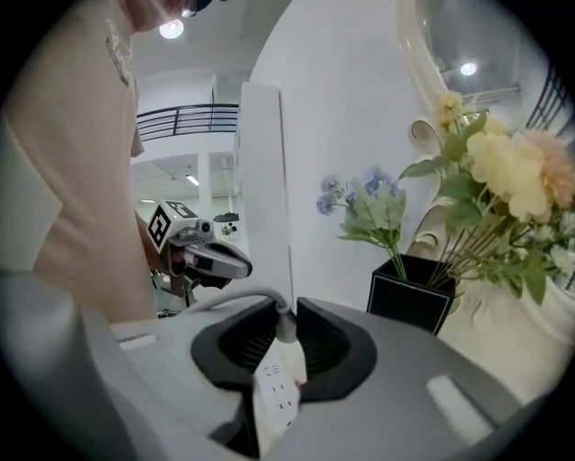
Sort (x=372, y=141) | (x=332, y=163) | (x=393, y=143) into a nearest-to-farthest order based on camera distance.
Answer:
(x=393, y=143)
(x=372, y=141)
(x=332, y=163)

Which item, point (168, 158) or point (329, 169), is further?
point (168, 158)

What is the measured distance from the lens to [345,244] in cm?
42.7

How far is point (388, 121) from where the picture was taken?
237 millimetres

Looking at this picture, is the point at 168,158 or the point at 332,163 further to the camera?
the point at 168,158

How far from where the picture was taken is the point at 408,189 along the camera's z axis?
21.9cm

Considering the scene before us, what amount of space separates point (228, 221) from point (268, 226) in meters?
1.48

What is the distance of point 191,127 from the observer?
2.29 metres

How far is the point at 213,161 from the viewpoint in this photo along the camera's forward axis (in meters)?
2.86

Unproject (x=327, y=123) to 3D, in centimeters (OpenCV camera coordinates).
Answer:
(15.8, -41.5, 44.3)

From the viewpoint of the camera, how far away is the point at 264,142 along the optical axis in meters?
0.76

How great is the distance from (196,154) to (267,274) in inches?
120.06

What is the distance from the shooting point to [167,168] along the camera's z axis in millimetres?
2645

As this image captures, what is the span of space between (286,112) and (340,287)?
41.50 inches

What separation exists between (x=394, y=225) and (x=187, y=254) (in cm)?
32.0

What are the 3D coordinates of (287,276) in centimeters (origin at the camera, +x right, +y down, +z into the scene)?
(0.3, 31.8, 91.8)

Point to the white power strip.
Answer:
[274,394]

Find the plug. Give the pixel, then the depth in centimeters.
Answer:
[285,326], 9.8 centimeters

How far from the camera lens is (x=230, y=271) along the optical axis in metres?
0.18

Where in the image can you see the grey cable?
(223, 301)
